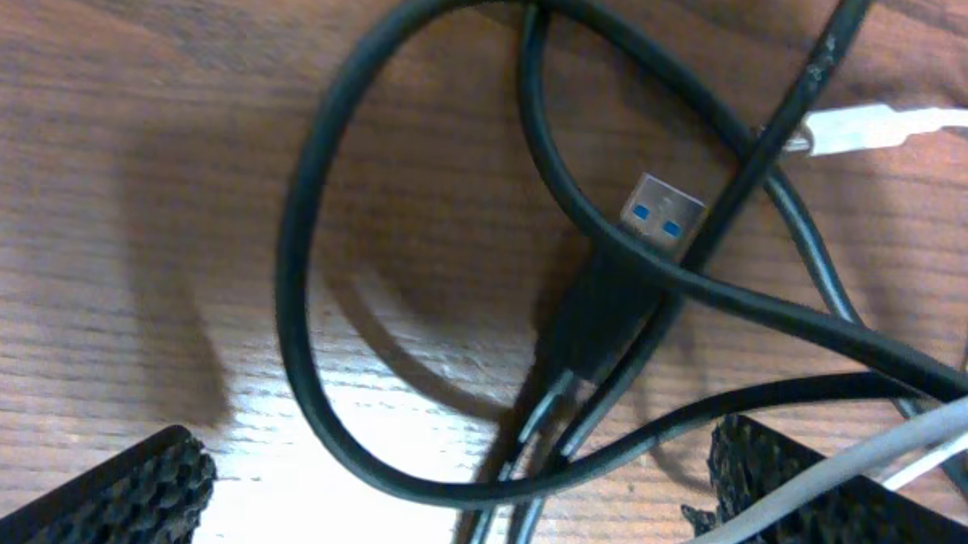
[request] For this frame, decide whether the end effector is aligned with the white USB plug seen at (868,126) to within 5cm. Reply YES or NO.
[reply] NO
[request] Report the distance the white USB plug seen at (868,126) lies ahead of the fingertips along the gripper's heading. Give it in centimetres.
[reply] 4.0cm
